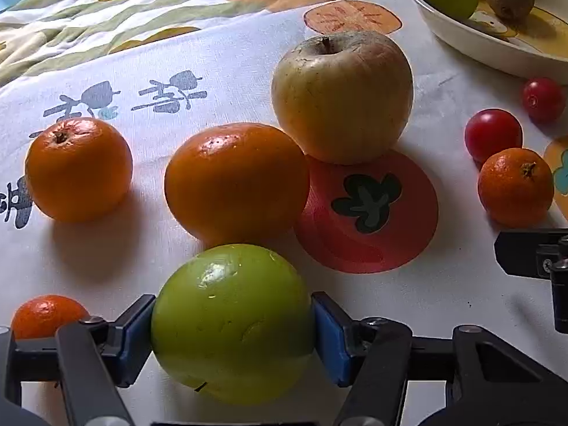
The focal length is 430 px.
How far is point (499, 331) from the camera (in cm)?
14.8
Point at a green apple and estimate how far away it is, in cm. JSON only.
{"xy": [234, 325], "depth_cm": 11.4}
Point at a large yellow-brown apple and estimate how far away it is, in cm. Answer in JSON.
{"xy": [340, 90], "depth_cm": 18.3}
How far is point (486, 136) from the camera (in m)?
0.19
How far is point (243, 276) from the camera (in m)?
0.12
